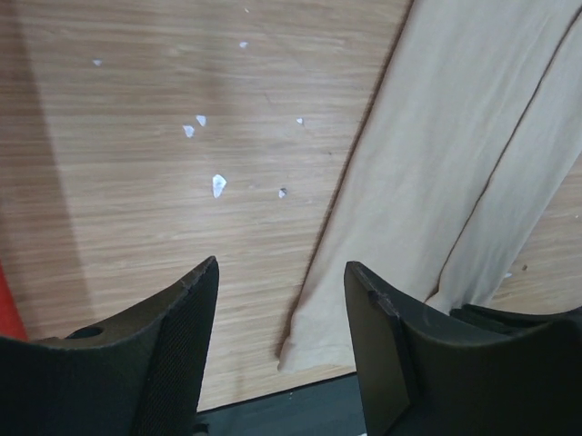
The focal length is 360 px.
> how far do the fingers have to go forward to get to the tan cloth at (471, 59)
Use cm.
18.1 cm
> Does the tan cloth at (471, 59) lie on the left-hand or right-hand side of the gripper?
right
